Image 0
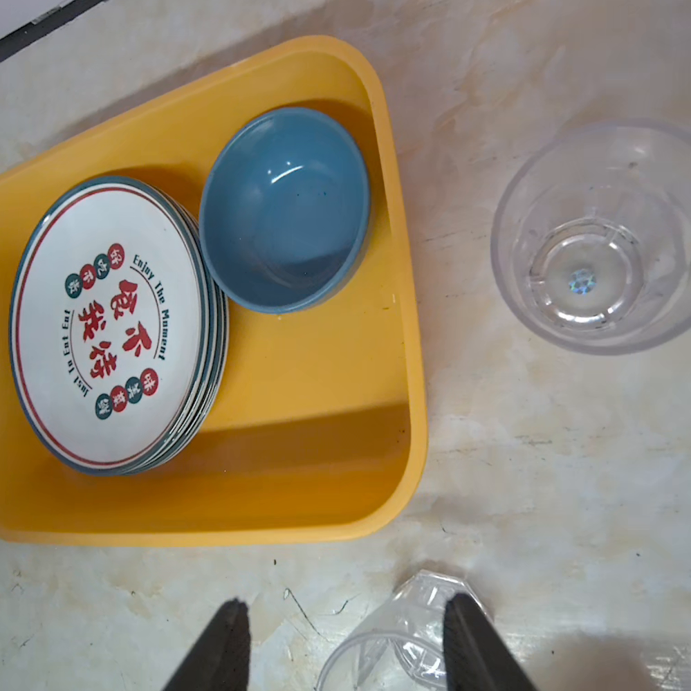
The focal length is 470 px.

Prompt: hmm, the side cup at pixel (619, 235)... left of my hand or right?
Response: right

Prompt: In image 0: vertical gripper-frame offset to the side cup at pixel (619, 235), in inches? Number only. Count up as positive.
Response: +1.1

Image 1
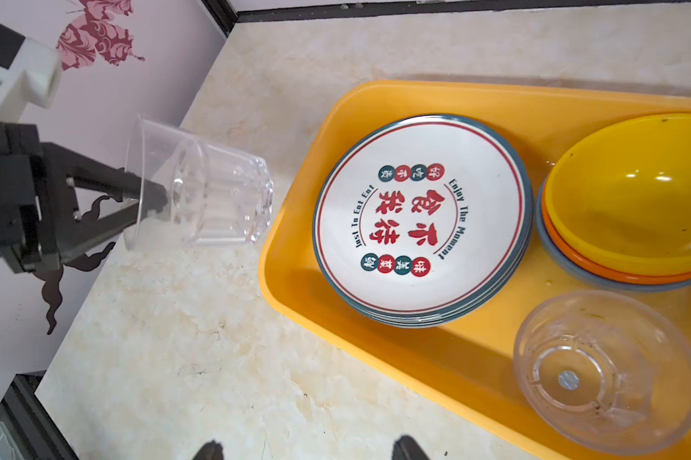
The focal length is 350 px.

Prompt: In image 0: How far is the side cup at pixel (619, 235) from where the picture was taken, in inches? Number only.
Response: 9.9

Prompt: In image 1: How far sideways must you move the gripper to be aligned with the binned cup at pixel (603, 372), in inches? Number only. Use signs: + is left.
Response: -8.9

